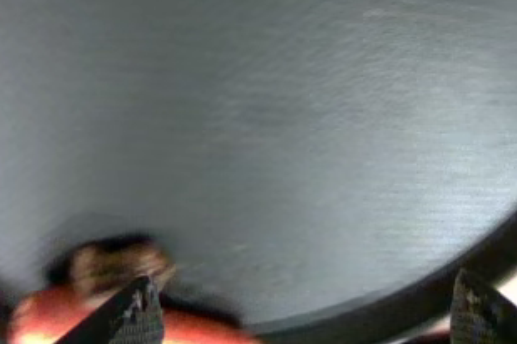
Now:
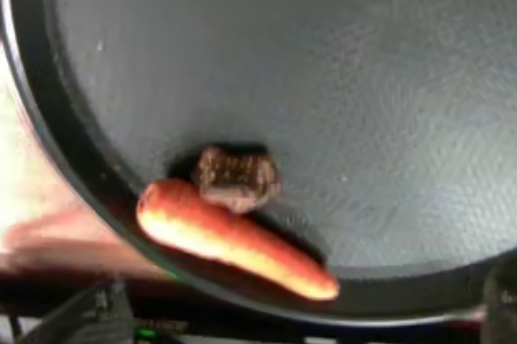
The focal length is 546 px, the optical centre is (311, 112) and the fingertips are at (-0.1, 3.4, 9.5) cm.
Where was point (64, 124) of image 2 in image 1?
out of view
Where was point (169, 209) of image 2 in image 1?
[47, 325]
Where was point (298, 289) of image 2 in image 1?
out of view
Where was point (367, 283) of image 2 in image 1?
[291, 331]
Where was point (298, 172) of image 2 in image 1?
[188, 251]
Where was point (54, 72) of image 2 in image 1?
out of view
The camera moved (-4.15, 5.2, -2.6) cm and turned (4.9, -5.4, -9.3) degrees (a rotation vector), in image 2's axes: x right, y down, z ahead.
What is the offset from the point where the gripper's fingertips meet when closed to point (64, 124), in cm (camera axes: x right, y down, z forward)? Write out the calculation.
In image 1: out of view, so can't triangulate
Depth by eye ≈ 26.7 cm
Right of the camera = (x - centre x) * depth / focal length = (64 - 311) * 26.7 / 546 = -12.1 cm
Down from the camera = (y - centre y) * depth / focal length = (124 - 112) * 26.7 / 546 = 0.6 cm
From the fingertips = (right, down, depth) - fingertips = (-12.1, 0.6, 26.7) - (-0.1, 3.4, 9.5) = (-12.0, -2.8, 17.2) cm
Between the fingers? no
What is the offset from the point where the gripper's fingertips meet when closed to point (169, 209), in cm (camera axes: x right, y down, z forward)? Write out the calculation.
In image 1: (47, 325)
Lens distortion: small
Corrected for the turn = (47, 325) rotated by (-4.9, 5.4, 9.3) degrees = (66, 328)
Shift in y = 328 - 209 = 119 px
Pixels from centre = 328 - 112 = 216 px
Depth = (focal length * move down - pixels from centre * move ahead) / shift = (546 * 5.2 - 216 * (-2.6)) / 119 = (2839.2 - (-561.6)) / 119 = 3400.8 / 119 = 28.6 cm
Right of the camera = (x - centre x) * depth / focal length = (169 - 311) * 28.6 / 546 = -7.4 cm
Down from the camera = (y - centre y) * depth / focal length = (209 - 112) * 28.6 / 546 = 5.1 cm
From the fingertips = (right, down, depth) - fingertips = (-7.4, 5.1, 28.6) - (-0.1, 3.4, 9.5) = (-7.3, 1.7, 19.1) cm
Between the fingers? no
